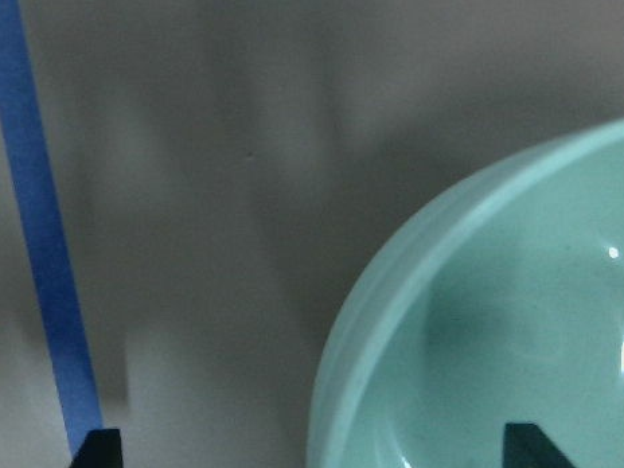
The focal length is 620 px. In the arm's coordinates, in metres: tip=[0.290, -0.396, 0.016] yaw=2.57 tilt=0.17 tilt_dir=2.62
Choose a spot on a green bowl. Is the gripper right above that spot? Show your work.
Green bowl: pixel (538, 323)
Spot straight below the gripper: (294, 413)
Error right in the image ≈ 0.070 m
Error up in the image ≈ 0.024 m
Image right, in the arm's axes = (cos(yaw), sin(yaw)) = (cos(2.57), sin(2.57)) = (-0.841, 0.541)
Image up, in the arm's axes = (-sin(yaw), cos(yaw)) = (-0.541, -0.841)
Move = error right × image right + error up × image up = 0.070 × (-0.841, 0.541) + 0.024 × (-0.541, -0.841) = (-0.072, 0.018) m
New position = tip + move = (0.290, -0.396) + (-0.072, 0.018) = (0.218, -0.378) m
Length of the move = √((-0.072)² + 0.018²) = 0.074 m
Lined up (within 0.02 m)? 0.074 ≥ 0.02, so no
